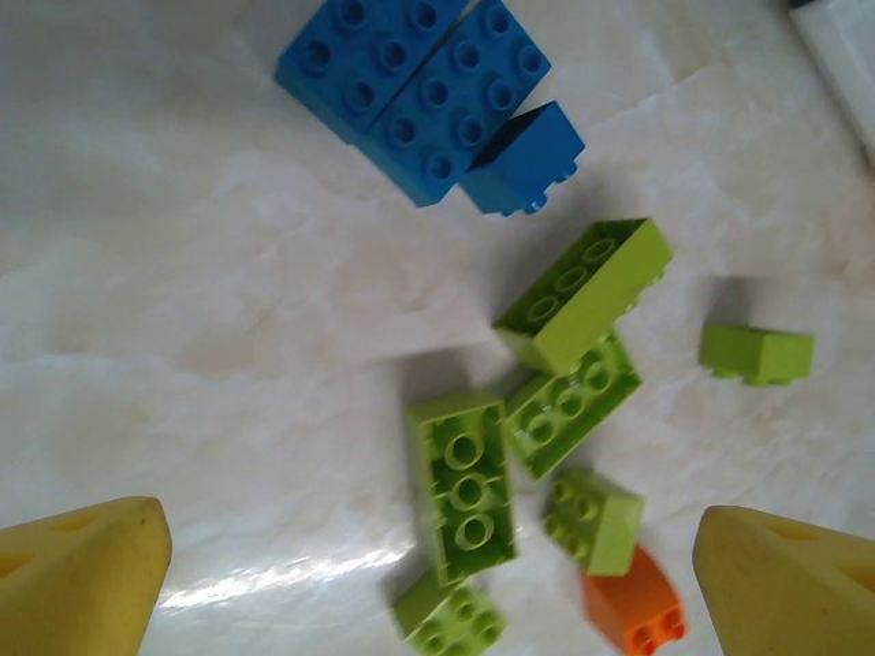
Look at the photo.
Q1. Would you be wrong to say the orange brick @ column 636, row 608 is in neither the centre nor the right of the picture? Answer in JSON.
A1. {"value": "yes"}

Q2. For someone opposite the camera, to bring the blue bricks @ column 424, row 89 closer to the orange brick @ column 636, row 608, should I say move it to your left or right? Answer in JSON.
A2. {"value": "left"}

